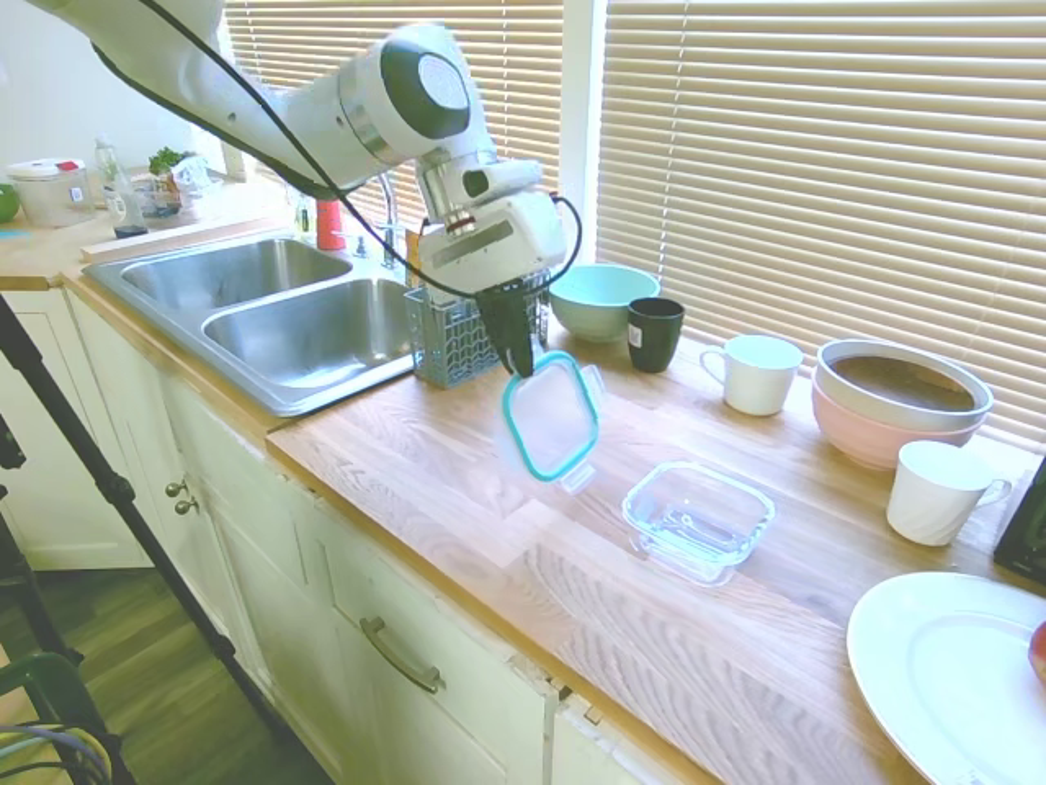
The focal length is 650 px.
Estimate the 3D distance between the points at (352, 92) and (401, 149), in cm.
5.8
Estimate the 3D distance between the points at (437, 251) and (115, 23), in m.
0.374
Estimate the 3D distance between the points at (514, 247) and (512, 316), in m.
0.079
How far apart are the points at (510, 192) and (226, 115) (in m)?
0.238
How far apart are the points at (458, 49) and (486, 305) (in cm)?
24.5
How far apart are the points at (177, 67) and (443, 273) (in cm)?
32.9
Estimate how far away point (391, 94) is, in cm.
52.1
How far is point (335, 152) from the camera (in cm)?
56.4
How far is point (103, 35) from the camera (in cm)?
37.4
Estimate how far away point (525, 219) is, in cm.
58.1
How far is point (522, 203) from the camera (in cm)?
58.3
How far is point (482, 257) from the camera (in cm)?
64.7
